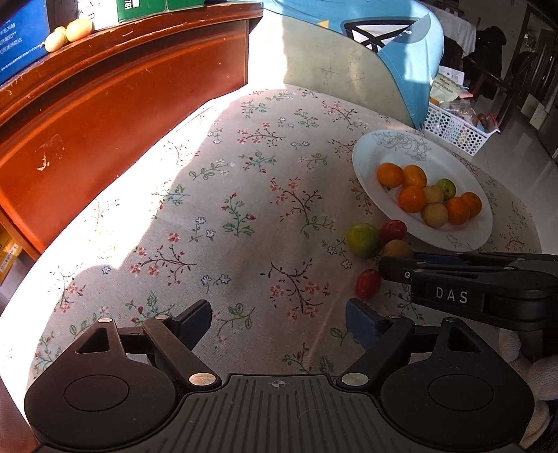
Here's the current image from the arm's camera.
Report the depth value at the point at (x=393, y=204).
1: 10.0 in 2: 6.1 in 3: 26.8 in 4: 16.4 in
1

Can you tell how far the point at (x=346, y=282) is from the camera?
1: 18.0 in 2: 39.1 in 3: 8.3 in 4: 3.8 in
3

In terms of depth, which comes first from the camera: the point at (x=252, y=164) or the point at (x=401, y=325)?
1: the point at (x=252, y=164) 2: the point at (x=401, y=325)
2

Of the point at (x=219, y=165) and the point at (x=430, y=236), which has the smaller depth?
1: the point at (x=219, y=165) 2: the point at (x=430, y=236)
2

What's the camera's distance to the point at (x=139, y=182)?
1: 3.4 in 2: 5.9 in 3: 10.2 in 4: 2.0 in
3

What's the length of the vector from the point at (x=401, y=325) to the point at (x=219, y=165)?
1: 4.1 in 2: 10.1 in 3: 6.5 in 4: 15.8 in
2

